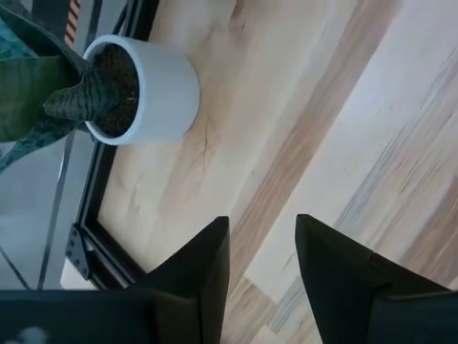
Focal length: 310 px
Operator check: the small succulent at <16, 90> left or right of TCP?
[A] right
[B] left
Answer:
B
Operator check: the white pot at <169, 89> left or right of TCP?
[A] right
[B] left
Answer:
B
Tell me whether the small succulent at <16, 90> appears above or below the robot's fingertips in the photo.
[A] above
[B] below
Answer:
A
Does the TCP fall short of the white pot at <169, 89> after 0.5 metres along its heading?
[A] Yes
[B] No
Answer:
B
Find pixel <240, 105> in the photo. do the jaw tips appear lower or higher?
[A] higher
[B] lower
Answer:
B
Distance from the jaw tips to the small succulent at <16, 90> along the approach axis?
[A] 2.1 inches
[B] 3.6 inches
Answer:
B
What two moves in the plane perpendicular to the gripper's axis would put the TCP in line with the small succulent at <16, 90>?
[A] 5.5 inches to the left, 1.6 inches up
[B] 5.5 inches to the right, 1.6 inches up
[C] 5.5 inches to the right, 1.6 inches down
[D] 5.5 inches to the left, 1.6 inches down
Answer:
A
